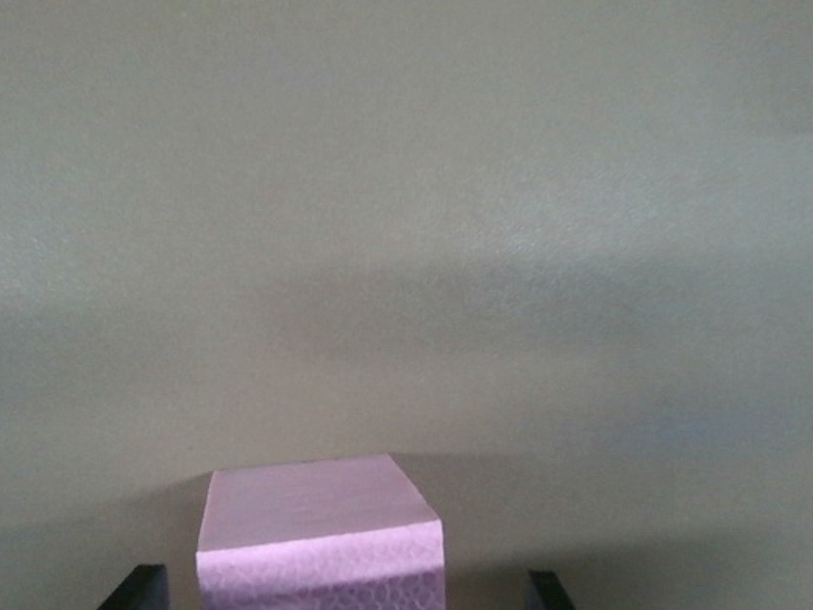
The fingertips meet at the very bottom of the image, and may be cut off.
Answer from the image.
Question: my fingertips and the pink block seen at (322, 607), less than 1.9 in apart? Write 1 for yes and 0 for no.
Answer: 1

